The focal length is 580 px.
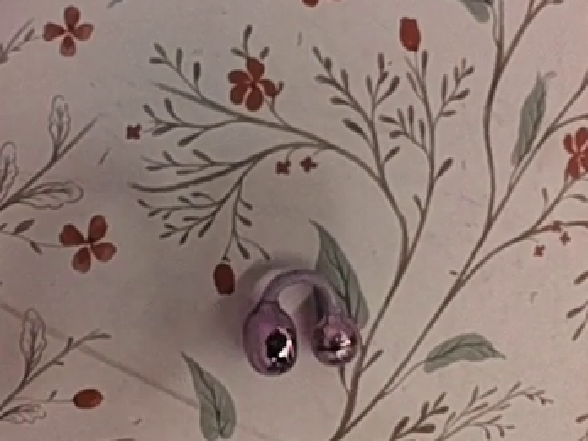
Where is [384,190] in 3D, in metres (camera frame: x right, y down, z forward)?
(0.024, -0.008, 0.153)

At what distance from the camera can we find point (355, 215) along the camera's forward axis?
15.2 centimetres

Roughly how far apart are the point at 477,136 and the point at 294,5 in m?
0.063

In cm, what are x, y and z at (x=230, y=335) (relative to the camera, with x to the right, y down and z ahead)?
(-1.6, 3.0, 14.8)

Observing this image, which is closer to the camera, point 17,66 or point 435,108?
point 17,66

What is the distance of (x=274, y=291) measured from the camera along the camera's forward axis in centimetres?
14.9

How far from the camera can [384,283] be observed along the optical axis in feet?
0.510

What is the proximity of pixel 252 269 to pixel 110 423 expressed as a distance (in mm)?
57

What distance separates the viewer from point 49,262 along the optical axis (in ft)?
0.453

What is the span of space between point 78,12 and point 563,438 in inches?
7.82

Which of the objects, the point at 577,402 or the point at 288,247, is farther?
the point at 577,402

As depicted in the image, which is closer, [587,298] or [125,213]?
[125,213]

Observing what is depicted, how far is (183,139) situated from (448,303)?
0.086m

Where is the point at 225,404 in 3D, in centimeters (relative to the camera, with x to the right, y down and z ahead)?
(-1.8, 5.0, 15.0)

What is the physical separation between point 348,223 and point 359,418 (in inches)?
2.20

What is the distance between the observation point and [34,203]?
0.447 feet

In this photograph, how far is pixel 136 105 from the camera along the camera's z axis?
139mm

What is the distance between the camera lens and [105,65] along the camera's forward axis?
0.137m

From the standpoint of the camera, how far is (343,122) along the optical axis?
0.150 metres

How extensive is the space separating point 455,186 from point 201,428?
97mm

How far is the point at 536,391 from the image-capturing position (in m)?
0.169
